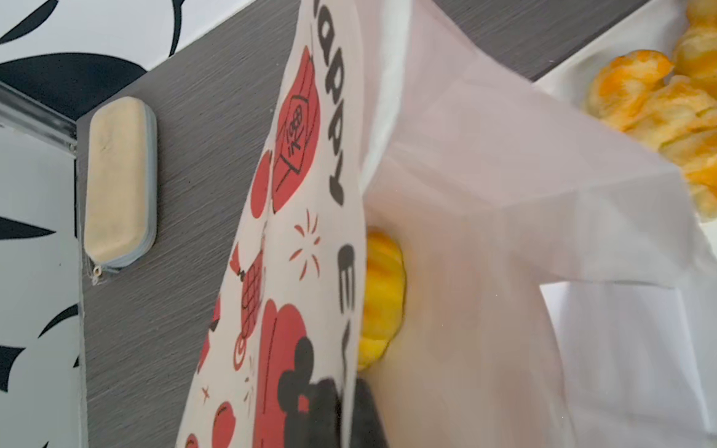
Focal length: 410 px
camera range gap the spot at (48, 65) over the spot at (184, 326): 10 centimeters
closest to lens, the spot at (23, 190) or the spot at (166, 276): the spot at (166, 276)
farther from lens, the spot at (536, 58) or the spot at (87, 88): the spot at (87, 88)
the spot at (128, 443) depth: 39 centimeters
